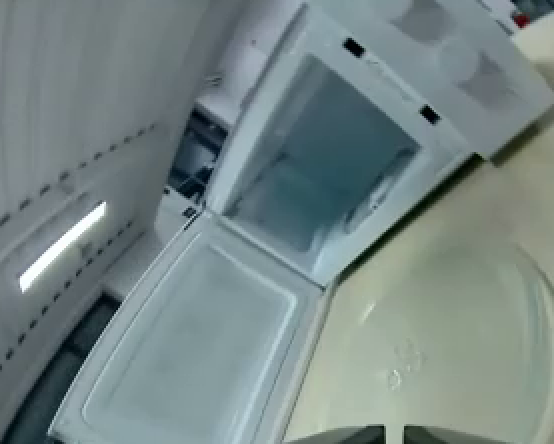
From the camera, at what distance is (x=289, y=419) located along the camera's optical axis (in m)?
0.359

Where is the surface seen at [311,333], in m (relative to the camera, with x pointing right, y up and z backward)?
(0.045, -0.167, -0.444)

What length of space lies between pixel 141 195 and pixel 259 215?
4.436 meters

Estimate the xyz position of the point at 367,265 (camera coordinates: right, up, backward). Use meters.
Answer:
(0.131, -0.063, -0.437)

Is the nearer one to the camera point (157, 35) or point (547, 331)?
point (547, 331)

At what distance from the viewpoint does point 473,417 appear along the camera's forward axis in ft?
0.391

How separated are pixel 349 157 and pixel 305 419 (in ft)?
1.606

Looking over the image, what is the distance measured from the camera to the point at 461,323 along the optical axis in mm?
178

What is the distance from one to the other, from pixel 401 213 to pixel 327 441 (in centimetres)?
32.9

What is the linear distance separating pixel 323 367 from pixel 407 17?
39.2 cm

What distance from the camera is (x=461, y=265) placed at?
219 millimetres

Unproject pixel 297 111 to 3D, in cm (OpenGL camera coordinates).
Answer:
(3.1, 22.0, -61.3)

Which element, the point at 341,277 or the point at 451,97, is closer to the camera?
the point at 451,97

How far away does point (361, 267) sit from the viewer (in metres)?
0.460

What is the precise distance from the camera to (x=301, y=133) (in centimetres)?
64.3

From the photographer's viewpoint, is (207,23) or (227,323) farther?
(207,23)

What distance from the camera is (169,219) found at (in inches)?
202.15

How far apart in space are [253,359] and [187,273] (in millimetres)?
150

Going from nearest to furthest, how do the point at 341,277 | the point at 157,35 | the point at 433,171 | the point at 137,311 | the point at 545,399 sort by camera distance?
the point at 545,399 < the point at 433,171 < the point at 137,311 < the point at 341,277 < the point at 157,35

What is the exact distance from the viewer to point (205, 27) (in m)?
3.397

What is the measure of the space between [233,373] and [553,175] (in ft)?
1.391

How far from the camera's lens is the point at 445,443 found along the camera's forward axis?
0.223 ft

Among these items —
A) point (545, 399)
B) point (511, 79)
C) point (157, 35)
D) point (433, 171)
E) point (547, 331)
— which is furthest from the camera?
point (157, 35)
